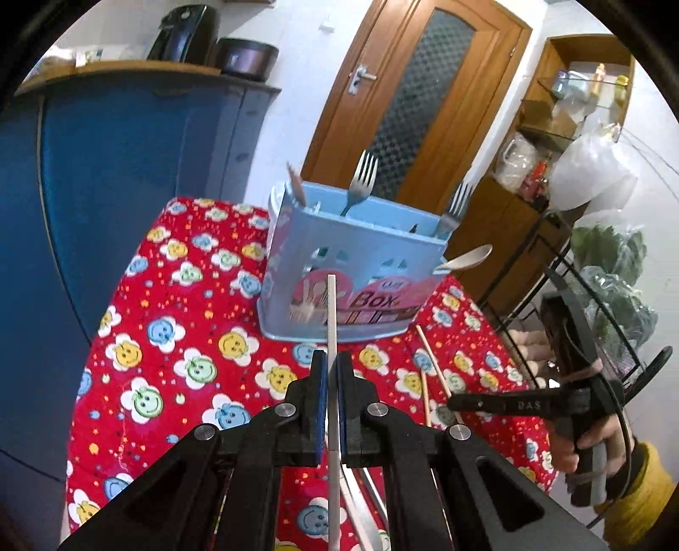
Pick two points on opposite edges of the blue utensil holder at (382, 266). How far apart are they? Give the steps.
Actual size ≈ 15.6 cm
Opposite edges: (340, 341), (374, 197)
Size in pixels = √((374 − 340)² + (341 − 197)²) = 148 px
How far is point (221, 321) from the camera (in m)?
0.25
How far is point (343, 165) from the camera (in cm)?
132.2
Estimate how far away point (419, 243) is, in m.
0.22
